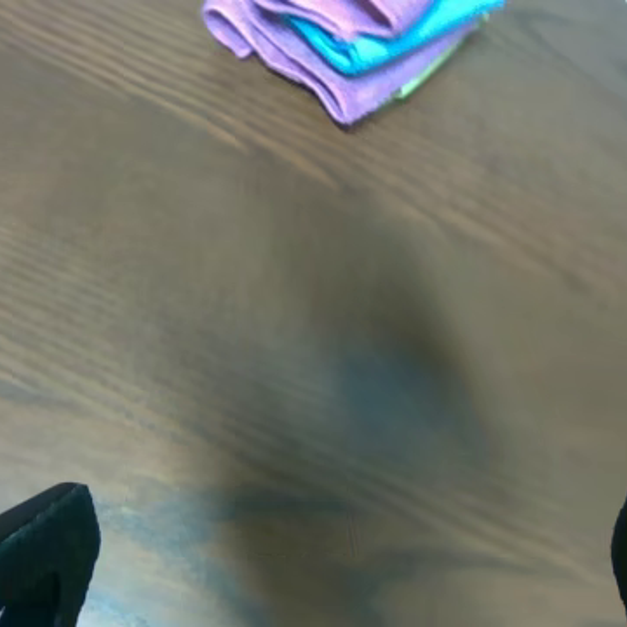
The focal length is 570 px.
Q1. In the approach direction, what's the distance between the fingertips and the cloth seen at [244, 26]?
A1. That'd be 32.7cm.

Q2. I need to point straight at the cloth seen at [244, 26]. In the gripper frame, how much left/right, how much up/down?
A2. Move 6.7cm left and 7.9cm up.

